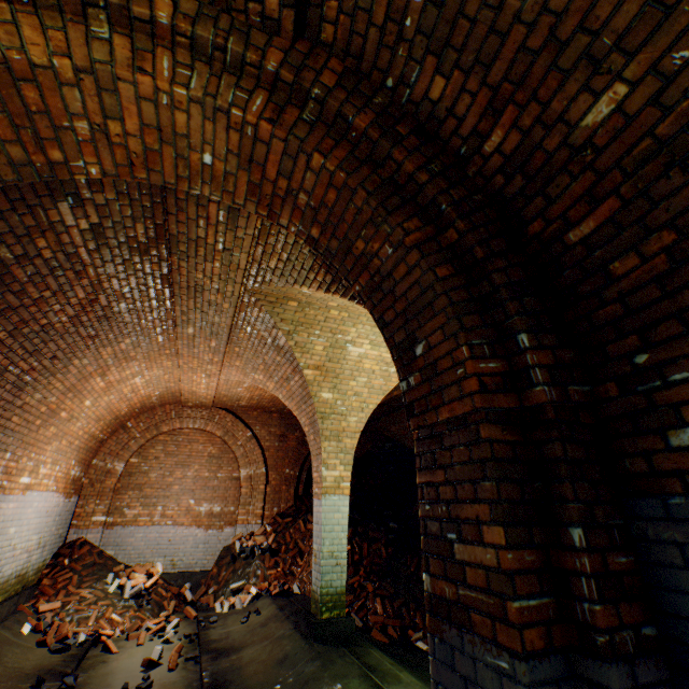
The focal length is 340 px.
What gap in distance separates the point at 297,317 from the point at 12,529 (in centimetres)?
573

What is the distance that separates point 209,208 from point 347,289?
5.11ft

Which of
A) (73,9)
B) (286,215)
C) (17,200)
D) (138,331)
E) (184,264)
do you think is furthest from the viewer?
(138,331)

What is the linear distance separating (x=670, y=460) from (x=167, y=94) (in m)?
3.05

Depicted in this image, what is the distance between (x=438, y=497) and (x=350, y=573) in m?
6.95

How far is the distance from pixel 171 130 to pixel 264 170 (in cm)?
55

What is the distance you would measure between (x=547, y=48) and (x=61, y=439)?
28.1ft

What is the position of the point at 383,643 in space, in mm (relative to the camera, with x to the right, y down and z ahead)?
(637, 4844, 5586)

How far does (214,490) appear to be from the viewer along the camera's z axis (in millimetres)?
9969

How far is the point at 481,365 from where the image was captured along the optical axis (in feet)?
6.15

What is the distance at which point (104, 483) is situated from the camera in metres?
8.84

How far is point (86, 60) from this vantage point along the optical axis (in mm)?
1664

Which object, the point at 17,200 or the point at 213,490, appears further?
the point at 213,490

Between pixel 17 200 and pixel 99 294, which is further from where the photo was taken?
pixel 99 294

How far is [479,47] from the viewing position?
5.99ft

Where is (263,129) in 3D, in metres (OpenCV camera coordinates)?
(-0.47, -1.25, 2.00)

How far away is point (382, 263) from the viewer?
7.50 ft

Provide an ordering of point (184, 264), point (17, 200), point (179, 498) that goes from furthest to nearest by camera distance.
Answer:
point (179, 498)
point (184, 264)
point (17, 200)

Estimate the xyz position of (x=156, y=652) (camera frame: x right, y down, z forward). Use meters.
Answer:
(-2.93, 4.81, 5.37)

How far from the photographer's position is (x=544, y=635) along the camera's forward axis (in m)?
1.45

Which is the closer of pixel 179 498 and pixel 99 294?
pixel 99 294

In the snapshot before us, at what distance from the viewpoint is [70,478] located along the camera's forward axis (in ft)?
24.9

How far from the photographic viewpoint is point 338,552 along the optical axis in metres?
5.43
